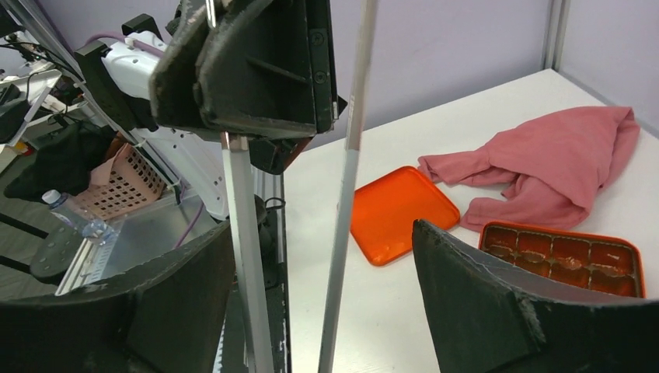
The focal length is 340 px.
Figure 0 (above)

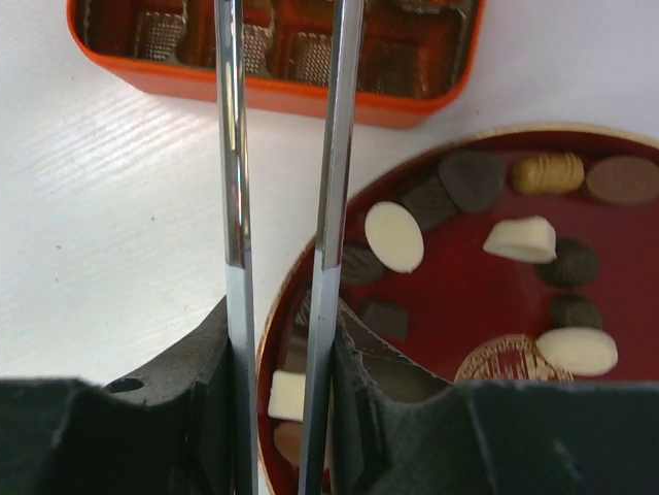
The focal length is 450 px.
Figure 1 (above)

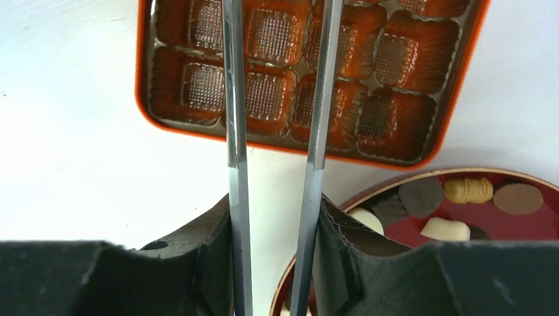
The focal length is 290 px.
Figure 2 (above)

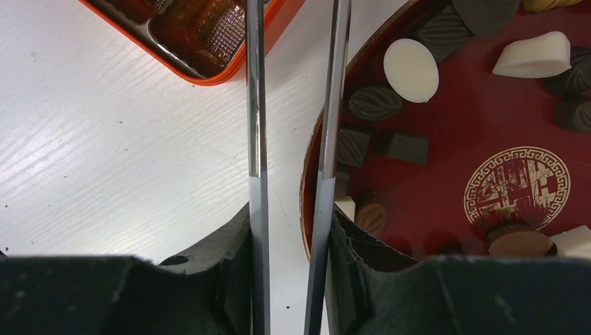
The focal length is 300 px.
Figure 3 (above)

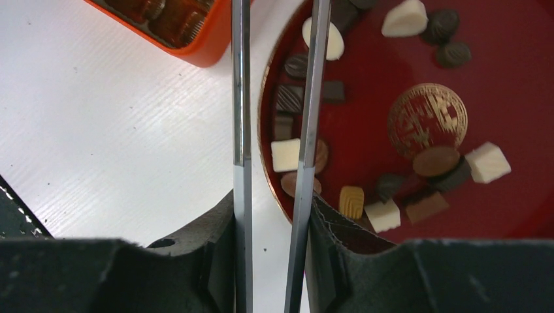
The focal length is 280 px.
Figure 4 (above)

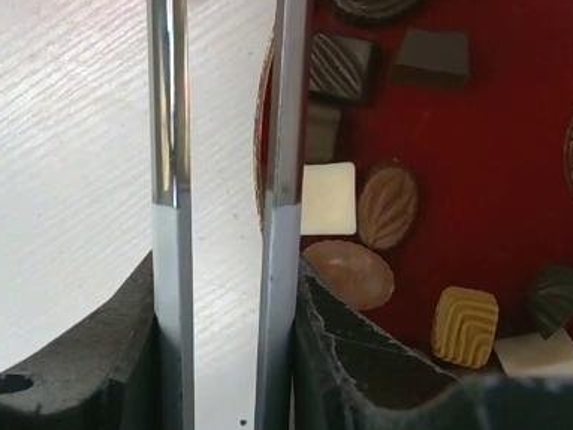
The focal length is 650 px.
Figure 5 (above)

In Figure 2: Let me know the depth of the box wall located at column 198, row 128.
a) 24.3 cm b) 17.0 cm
b) 17.0 cm
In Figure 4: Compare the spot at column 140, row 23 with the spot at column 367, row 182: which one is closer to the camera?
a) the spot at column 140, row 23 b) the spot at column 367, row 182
a) the spot at column 140, row 23
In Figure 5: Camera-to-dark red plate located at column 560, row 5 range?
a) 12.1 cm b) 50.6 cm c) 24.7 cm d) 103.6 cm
c) 24.7 cm
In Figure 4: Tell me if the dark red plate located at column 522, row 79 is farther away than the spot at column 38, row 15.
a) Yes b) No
b) No
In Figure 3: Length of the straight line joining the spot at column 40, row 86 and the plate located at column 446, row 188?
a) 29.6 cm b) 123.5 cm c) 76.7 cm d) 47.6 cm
a) 29.6 cm
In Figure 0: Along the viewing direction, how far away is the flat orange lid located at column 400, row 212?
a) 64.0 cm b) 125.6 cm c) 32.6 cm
a) 64.0 cm
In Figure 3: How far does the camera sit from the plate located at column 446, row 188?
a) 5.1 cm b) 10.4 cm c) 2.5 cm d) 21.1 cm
d) 21.1 cm
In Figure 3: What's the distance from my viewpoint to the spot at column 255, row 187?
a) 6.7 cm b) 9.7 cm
b) 9.7 cm
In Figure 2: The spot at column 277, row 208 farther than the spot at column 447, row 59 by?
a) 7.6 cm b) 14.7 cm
a) 7.6 cm
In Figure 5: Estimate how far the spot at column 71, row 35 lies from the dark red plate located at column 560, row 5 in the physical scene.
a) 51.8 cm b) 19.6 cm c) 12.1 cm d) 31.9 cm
b) 19.6 cm
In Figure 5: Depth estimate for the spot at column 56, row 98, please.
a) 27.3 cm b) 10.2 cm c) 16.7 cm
a) 27.3 cm
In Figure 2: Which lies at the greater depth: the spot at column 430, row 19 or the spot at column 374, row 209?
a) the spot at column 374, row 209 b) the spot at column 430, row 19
a) the spot at column 374, row 209
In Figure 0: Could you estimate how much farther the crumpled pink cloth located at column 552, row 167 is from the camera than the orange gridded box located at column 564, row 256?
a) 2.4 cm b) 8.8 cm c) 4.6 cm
b) 8.8 cm
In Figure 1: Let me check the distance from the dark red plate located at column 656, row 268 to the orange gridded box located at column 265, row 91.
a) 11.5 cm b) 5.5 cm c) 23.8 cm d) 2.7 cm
c) 23.8 cm
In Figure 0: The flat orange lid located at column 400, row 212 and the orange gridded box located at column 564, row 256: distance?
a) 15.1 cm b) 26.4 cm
b) 26.4 cm
